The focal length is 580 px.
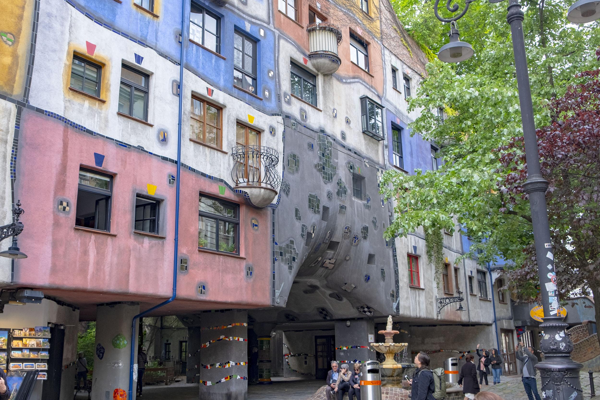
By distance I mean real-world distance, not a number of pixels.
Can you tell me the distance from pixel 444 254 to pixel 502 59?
10.1m

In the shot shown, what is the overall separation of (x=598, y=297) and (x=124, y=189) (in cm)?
1162

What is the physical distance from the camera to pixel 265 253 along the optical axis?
1555cm

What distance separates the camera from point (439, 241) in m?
24.6

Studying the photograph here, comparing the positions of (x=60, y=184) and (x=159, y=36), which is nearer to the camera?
(x=60, y=184)

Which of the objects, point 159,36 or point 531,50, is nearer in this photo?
point 159,36

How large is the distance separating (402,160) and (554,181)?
40.3 ft

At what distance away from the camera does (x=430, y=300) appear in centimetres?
2369

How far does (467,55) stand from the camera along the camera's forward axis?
32.0 ft

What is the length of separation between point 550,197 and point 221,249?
7815 mm

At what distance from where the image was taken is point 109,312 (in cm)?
1416

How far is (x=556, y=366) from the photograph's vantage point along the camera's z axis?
21.8ft

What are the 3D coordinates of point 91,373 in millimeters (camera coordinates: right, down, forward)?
(-8068, 6706, 22266)

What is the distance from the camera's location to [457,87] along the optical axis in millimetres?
17406

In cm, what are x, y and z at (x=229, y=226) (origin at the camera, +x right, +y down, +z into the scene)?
(-183, 68, 1502)

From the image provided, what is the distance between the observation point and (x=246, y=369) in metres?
16.2

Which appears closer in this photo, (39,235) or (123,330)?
(39,235)

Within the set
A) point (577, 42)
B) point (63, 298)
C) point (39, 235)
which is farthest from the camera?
point (577, 42)

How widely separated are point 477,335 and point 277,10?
772 inches

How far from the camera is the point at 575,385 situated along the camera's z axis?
6.54 meters

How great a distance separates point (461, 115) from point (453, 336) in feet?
47.2

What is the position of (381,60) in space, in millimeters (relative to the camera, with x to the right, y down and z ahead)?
(3328, -5714, 23688)

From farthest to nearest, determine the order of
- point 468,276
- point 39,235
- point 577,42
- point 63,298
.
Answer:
point 468,276 > point 577,42 > point 63,298 > point 39,235
